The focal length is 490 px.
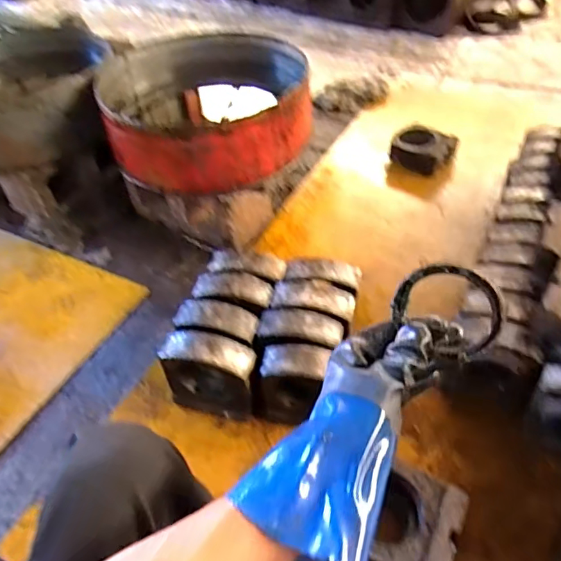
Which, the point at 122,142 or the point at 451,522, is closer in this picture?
the point at 451,522

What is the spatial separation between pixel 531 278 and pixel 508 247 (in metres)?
0.096

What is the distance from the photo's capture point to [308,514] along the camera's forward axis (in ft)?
1.148

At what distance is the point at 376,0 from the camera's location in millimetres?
2397

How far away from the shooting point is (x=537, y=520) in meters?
0.836

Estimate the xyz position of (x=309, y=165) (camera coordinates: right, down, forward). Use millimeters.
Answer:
(98, -389, 1646)

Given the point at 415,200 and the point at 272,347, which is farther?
the point at 415,200

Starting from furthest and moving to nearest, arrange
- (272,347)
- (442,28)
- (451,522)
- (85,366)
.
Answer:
(442,28) → (85,366) → (272,347) → (451,522)

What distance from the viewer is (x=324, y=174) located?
159.8 cm

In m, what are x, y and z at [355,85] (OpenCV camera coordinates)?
(0.296, -0.769, 1.913)

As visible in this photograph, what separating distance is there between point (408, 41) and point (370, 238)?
155.4 centimetres

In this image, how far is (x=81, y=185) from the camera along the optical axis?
152.9 centimetres

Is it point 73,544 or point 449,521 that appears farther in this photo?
point 449,521

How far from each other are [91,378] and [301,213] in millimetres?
733

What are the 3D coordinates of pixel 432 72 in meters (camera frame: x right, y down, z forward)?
(0.673, -0.920, 2.147)

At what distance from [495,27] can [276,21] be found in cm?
110.9

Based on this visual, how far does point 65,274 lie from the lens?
1.307m

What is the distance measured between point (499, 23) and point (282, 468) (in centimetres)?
265.6

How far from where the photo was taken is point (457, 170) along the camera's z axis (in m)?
1.637

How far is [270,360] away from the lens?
905mm

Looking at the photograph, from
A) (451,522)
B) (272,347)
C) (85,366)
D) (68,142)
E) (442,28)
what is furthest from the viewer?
(442,28)

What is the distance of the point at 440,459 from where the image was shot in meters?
0.946

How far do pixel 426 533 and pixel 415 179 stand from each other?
105.7 centimetres
